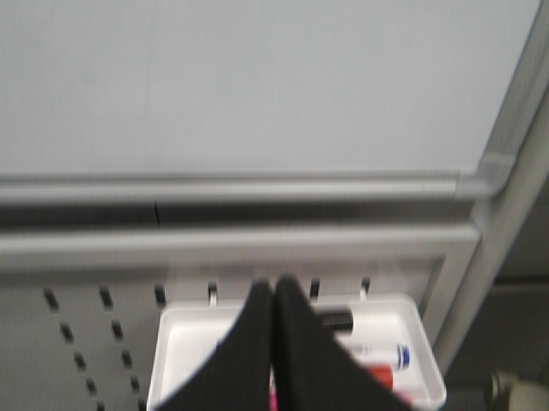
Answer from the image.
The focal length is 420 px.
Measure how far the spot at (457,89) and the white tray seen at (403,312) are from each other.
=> Approx. 0.185 m
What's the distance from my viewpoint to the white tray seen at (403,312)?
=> Approx. 0.334 m
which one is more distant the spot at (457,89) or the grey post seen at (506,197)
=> The grey post seen at (506,197)
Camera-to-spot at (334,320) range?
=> Approx. 0.332 m
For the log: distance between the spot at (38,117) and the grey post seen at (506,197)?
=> Approx. 0.280 m
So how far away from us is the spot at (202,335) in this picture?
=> Approx. 0.322 m
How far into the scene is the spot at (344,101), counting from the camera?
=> Approx. 0.228 m
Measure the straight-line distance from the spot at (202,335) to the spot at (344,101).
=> Approx. 0.206 m
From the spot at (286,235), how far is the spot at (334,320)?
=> Approx. 0.093 m
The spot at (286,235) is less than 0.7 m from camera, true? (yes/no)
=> Yes
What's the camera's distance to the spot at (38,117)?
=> Approx. 0.227 m
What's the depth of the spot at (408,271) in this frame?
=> Approx. 0.323 m
